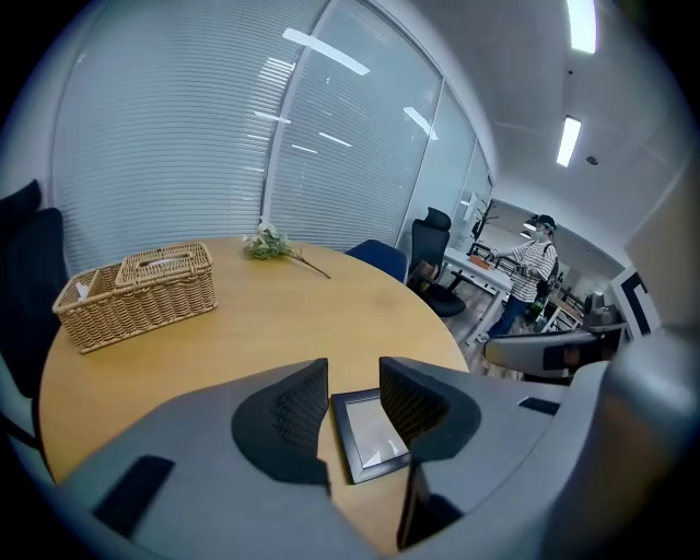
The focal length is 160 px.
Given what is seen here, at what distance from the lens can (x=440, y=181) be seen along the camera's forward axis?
4.505ft

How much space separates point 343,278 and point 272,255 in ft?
0.84

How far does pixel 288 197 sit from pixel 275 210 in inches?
3.50

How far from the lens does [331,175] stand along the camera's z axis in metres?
0.78

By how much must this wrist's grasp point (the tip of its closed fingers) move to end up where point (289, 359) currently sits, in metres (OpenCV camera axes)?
(-0.105, 0.071, 0.123)

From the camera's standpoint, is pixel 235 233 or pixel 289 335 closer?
pixel 289 335

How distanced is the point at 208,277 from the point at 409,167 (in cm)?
136.6

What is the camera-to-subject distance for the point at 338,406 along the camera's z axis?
6.99 inches

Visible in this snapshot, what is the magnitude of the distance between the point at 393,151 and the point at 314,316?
1144 mm

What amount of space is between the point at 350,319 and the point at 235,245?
1.749ft

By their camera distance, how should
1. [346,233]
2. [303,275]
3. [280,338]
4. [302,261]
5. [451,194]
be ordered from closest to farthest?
[280,338] → [303,275] → [302,261] → [346,233] → [451,194]

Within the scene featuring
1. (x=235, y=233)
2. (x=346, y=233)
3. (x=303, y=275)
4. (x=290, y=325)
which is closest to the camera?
(x=290, y=325)

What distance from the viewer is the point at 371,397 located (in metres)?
0.20

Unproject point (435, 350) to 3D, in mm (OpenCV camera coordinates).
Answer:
(188, 158, 327)

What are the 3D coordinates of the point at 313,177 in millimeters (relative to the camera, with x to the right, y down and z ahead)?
(-189, -508, 733)

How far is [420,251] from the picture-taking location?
1396 millimetres

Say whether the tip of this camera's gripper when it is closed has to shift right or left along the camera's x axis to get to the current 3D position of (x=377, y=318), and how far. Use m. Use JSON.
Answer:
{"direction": "right", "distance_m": 0.056}

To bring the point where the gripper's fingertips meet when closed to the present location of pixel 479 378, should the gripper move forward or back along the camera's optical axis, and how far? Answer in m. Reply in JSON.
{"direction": "back", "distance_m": 0.057}

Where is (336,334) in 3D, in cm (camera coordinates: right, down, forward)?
(-2.9, 10.6, 31.0)

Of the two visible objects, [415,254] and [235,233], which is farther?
[415,254]

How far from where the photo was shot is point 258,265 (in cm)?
46.9

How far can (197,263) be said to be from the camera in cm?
22.6

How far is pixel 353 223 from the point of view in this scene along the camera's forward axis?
1033 mm

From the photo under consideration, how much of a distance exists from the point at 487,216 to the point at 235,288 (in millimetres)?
3242

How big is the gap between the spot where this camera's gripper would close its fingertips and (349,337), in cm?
21.0

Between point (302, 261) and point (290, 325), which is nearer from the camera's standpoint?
point (290, 325)

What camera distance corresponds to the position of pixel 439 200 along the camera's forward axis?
152.6cm
